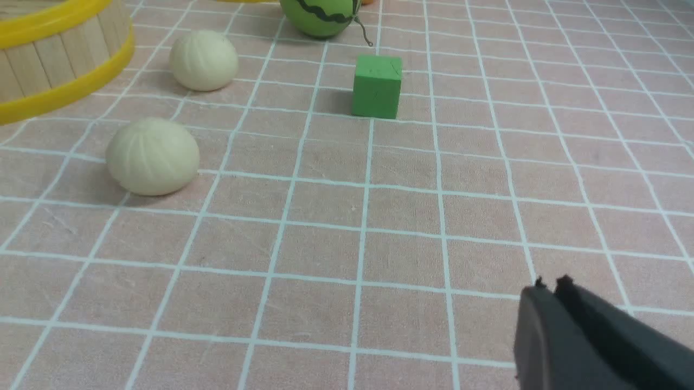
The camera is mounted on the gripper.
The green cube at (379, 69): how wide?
~3.5 cm.
